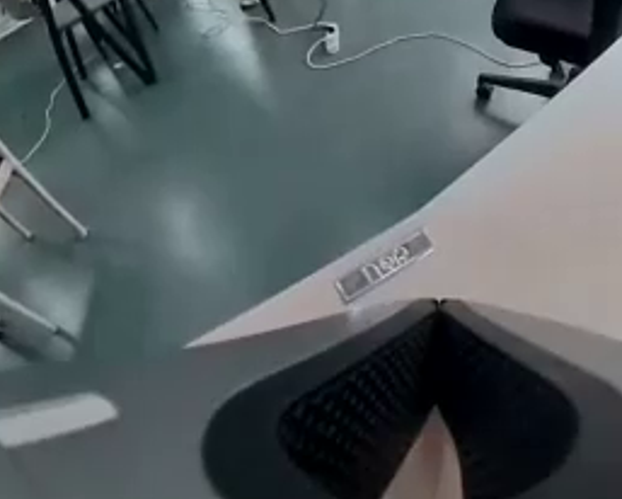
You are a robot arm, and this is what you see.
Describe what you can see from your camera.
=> I'm looking down past my dark gripper at the edge of a pale tabletop, where a small grey label with light lettering lies. Beyond the table is a shiny grey-green floor with white cables and a white plug or socket block on it. There's part of a black wheeled chair at the upper right, and dark and white furniture legs stand on the left.
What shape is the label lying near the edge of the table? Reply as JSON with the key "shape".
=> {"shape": "rectangle"}
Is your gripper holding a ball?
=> No, it isn't.
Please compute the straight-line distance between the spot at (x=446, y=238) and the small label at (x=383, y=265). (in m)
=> Looks like 0.036 meters.
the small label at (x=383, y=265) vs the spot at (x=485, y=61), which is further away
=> The more distant is the spot at (x=485, y=61).
